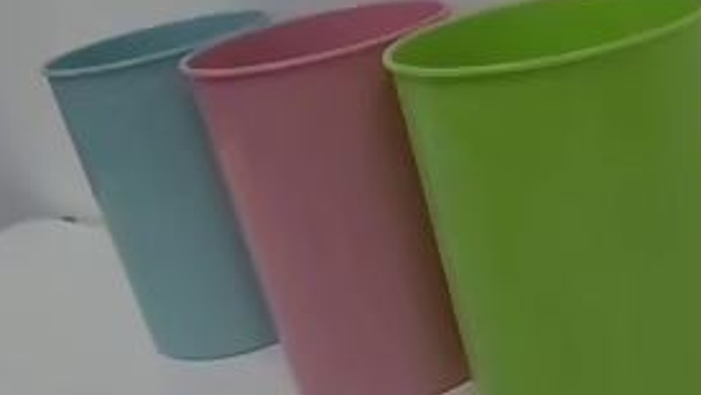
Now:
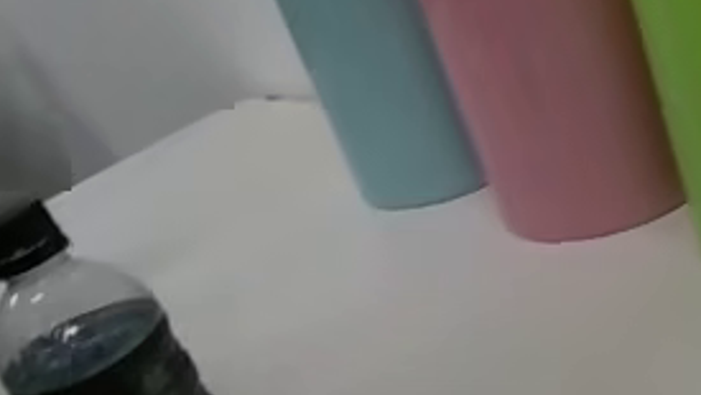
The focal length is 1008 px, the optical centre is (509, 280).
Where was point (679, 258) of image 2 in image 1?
out of view
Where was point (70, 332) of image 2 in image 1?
out of view
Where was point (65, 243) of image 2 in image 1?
out of view
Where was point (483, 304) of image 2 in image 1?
out of view
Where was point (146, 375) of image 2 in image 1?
out of view
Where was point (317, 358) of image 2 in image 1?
out of view
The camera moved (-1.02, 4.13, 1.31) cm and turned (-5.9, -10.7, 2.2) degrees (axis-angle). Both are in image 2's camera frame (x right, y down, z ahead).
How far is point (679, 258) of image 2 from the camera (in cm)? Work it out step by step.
Match in image 1: out of view, so can't triangulate
Estimated depth ≈ 56.6 cm
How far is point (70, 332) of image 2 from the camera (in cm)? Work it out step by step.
Match in image 1: out of view, so can't triangulate
Estimated depth ≈ 38.5 cm
